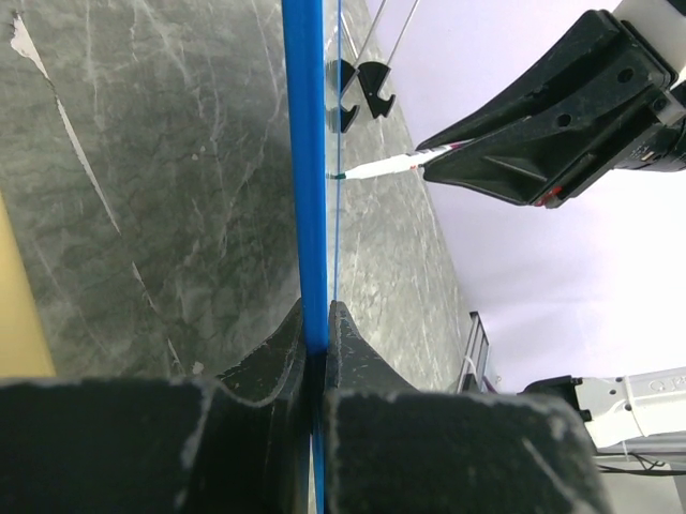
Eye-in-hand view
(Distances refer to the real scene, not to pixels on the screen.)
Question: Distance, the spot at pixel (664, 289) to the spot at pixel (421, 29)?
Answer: 58.7 cm

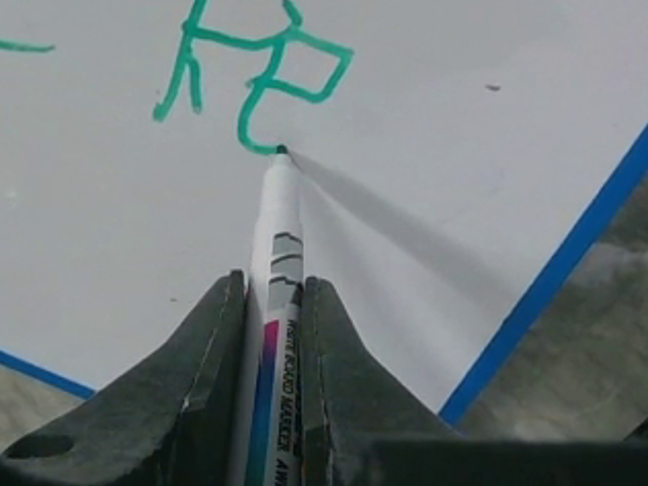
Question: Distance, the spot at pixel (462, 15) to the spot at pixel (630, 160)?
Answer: 4.8 cm

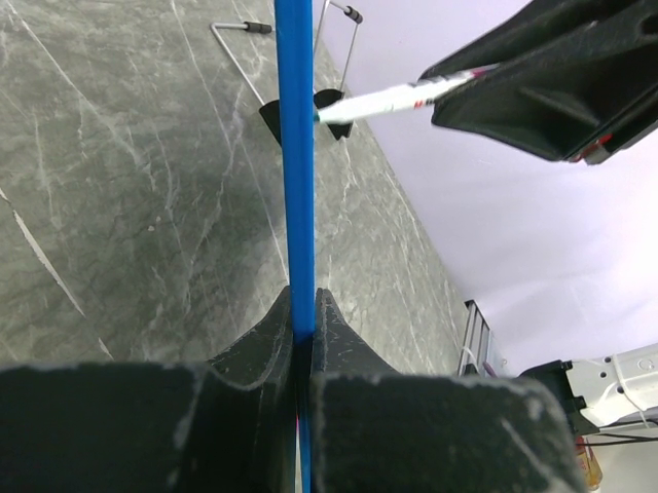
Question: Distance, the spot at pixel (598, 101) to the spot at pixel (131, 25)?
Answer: 34.1 cm

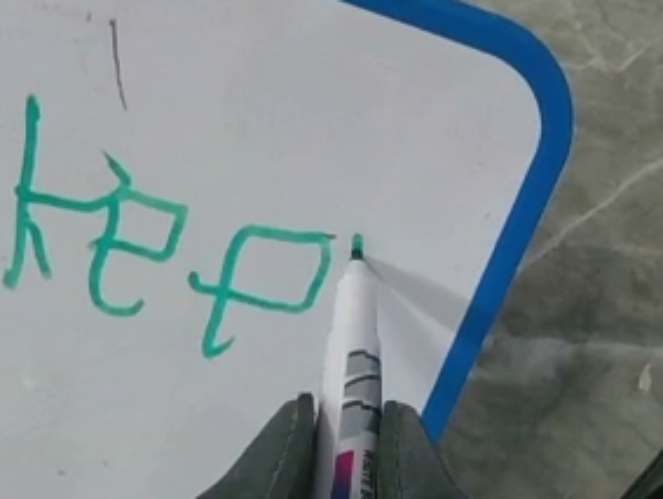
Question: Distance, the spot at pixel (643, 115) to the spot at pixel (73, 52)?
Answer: 16.7 cm

